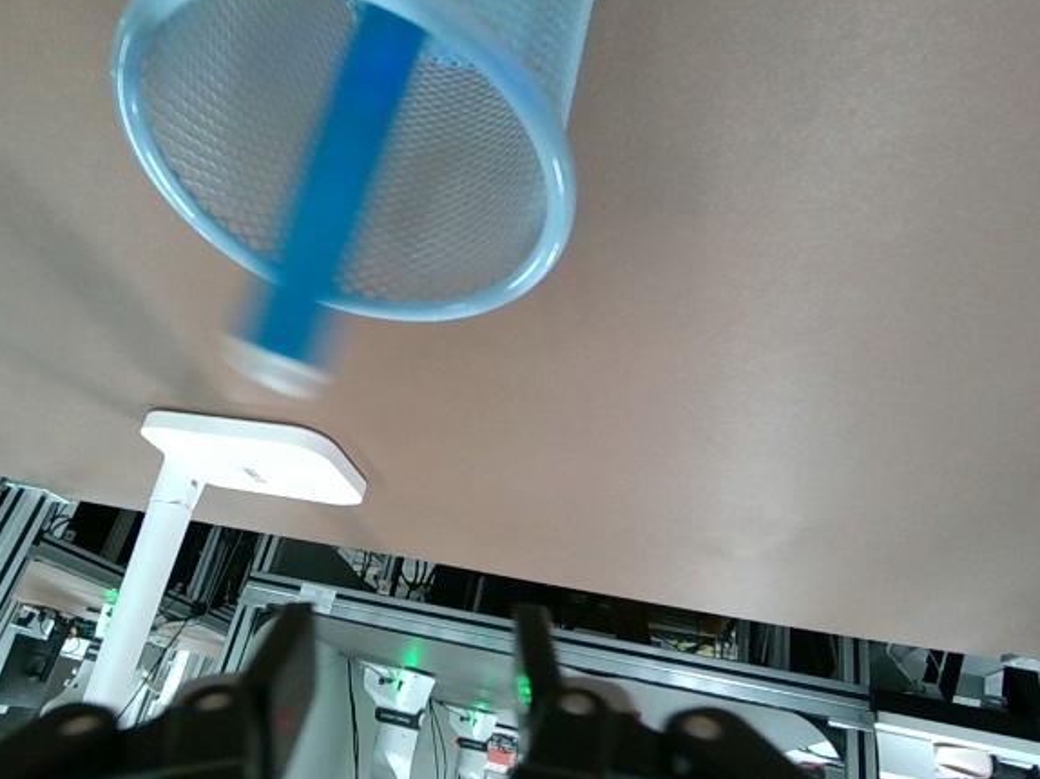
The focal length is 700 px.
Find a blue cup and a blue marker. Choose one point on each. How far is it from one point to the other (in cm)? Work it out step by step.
Blue cup: at (370, 133), depth ≈ 13.1 cm
Blue marker: at (327, 207), depth ≈ 12.9 cm
Offset across the image ≈ 1.6 cm
Depth offset = 13.1 - 12.9 = 0.2 cm
Distance = √(offset across the image² + depth offset²) = √(1.6² + 0.2²) = 1.6 cm
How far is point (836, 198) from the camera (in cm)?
22.5
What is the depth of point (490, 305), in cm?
15.7
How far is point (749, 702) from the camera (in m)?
1.173
